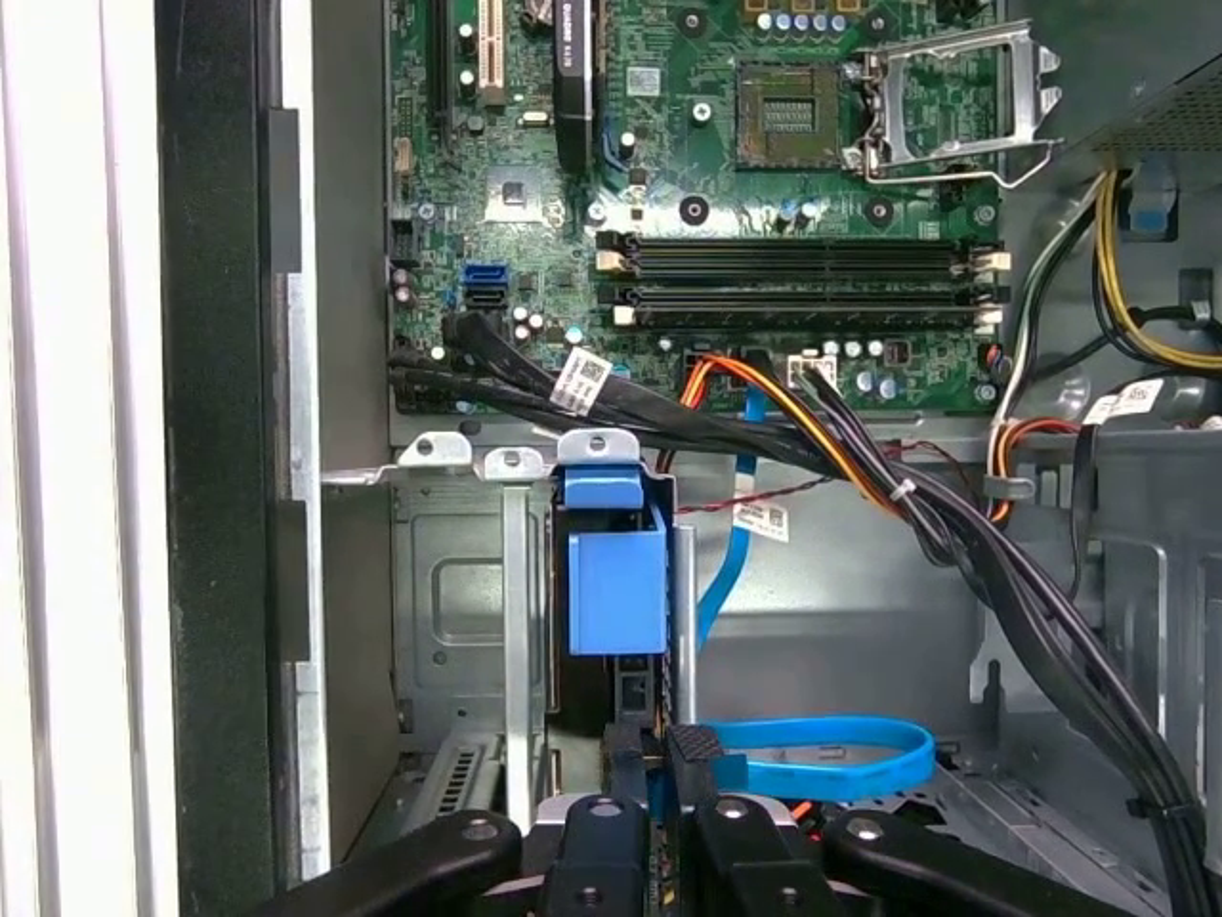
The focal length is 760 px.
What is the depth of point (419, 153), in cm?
29.7
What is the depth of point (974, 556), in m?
0.242
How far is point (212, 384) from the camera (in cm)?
14.1
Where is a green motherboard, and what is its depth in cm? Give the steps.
Position in the image: (732, 100)
Opposite edges: (390, 206), (997, 206)
Size in pixels = 997 - 390 = 607 px
Real size ≈ 24.4 cm
Distance from the camera = focal length · real size / size in pixels = 760 · 24.4 / 607 = 30.6 cm
